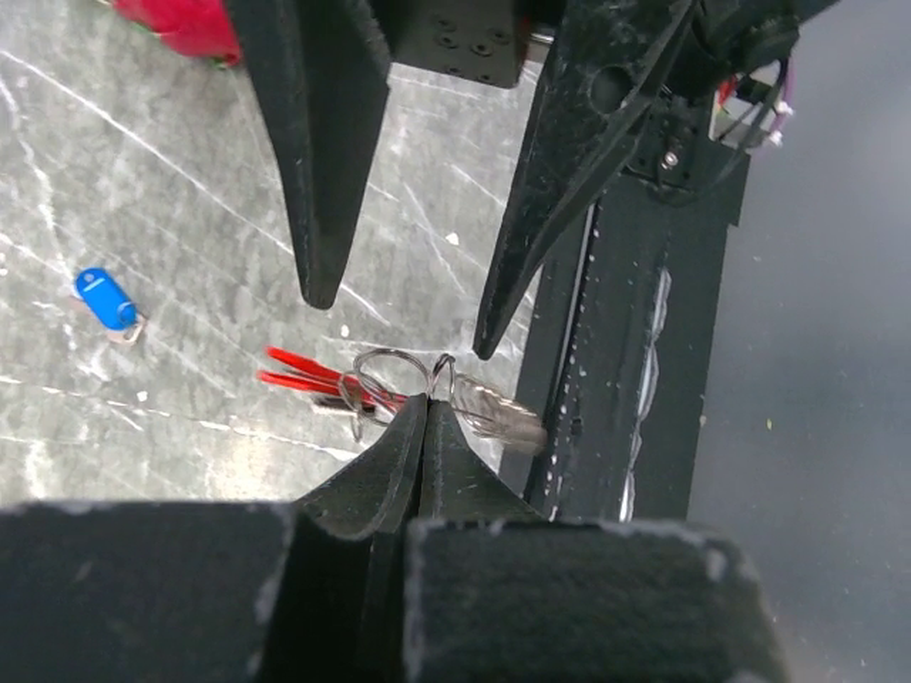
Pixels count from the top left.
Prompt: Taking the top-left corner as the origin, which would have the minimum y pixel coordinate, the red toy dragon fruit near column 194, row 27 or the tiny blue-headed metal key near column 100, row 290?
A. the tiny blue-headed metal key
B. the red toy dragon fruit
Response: B. the red toy dragon fruit

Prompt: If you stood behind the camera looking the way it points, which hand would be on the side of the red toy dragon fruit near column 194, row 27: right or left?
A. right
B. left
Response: B. left

